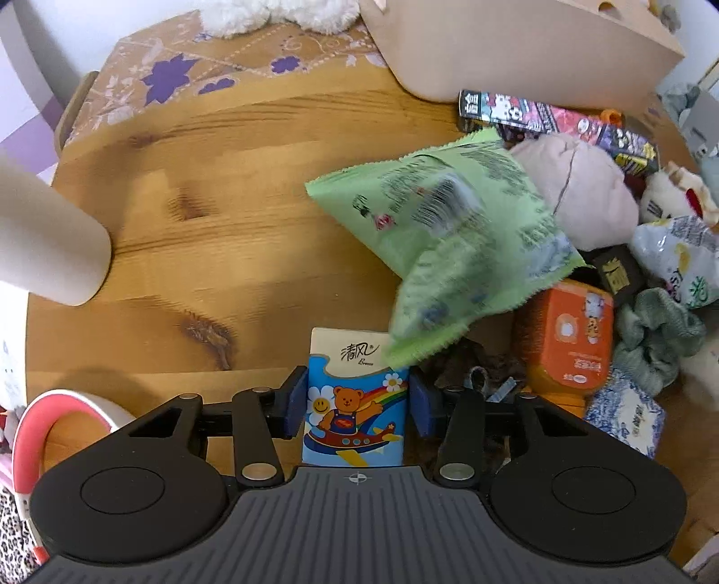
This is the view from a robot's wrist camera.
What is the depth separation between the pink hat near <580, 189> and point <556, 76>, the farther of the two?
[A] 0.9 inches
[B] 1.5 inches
[B]
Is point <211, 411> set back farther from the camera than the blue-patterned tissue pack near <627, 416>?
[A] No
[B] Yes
[A]
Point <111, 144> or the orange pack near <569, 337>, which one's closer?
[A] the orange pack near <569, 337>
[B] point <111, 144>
[A]
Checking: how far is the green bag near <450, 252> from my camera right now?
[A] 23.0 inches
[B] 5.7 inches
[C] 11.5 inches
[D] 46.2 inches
[B]
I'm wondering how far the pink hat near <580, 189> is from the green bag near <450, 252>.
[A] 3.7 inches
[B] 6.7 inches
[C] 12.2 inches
[A]
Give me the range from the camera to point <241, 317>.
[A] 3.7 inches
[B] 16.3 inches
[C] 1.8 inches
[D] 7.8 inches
[D]
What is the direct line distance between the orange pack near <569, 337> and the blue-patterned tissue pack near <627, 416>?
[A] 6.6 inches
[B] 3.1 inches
[B]
